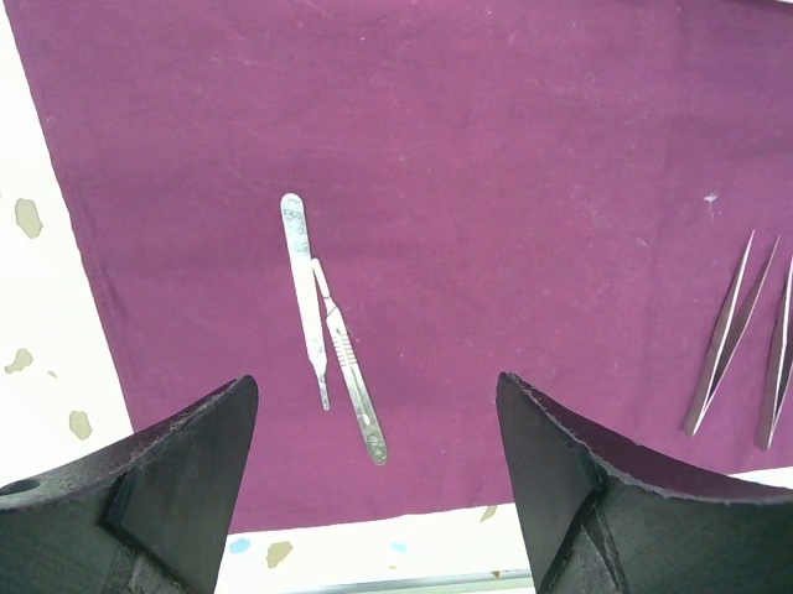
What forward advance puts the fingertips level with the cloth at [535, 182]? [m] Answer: 0.133 metres from the fingertips.
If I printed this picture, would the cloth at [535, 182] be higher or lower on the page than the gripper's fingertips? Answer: The cloth at [535, 182] is higher in the picture.
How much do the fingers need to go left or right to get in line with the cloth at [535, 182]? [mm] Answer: 78 millimetres right, more or less.
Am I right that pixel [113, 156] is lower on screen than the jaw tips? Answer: No.
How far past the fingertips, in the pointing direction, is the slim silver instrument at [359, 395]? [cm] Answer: Approximately 6.7 centimetres.
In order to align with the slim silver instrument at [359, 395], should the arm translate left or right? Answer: Pretty sure it's left.
